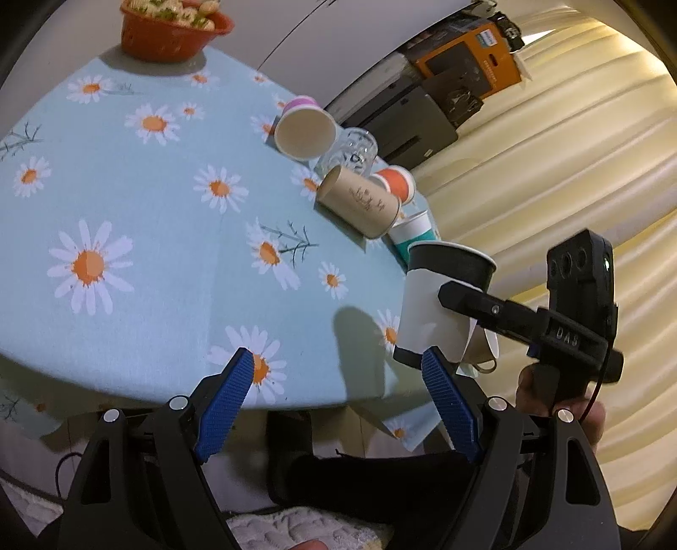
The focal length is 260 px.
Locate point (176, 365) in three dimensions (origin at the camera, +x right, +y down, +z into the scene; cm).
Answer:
(-9.9, 5.0, 13.1)

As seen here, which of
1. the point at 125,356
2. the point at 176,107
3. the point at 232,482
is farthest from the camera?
the point at 232,482

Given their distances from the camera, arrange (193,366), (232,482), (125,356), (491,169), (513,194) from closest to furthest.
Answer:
(125,356) < (193,366) < (232,482) < (513,194) < (491,169)

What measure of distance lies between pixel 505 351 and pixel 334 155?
0.959 meters

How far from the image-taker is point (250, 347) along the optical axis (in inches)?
6.88

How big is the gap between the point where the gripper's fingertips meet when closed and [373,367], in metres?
0.144

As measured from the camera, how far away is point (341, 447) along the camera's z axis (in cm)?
66.8

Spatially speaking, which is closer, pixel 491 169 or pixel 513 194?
pixel 513 194

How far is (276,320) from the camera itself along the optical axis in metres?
0.201

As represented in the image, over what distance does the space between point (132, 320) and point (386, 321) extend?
10.42 inches

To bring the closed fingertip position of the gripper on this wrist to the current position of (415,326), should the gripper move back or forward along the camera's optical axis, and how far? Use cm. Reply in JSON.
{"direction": "forward", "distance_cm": 5.4}

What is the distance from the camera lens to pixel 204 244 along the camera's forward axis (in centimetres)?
17.8

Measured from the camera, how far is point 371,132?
1116 millimetres

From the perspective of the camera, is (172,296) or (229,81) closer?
(172,296)

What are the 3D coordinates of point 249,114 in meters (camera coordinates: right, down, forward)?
(-0.119, -0.223, 0.277)

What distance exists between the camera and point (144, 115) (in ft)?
0.523

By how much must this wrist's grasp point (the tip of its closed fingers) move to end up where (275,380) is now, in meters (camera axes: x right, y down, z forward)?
(-0.046, 0.036, 0.047)

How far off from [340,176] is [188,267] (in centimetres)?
19.0

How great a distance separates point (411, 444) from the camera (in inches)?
19.22

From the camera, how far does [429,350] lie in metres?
0.111

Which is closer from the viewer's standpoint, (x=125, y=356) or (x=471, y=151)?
(x=125, y=356)

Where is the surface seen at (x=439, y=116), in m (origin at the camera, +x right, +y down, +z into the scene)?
(0.477, -0.796, 1.000)

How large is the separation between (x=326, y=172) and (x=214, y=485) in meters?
0.628

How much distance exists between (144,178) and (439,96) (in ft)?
4.324

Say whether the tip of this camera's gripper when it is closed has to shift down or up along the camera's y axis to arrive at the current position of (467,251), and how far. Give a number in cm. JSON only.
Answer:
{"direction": "up", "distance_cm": 5.7}

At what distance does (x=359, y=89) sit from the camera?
1237 mm

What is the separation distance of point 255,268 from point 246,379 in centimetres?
11.8
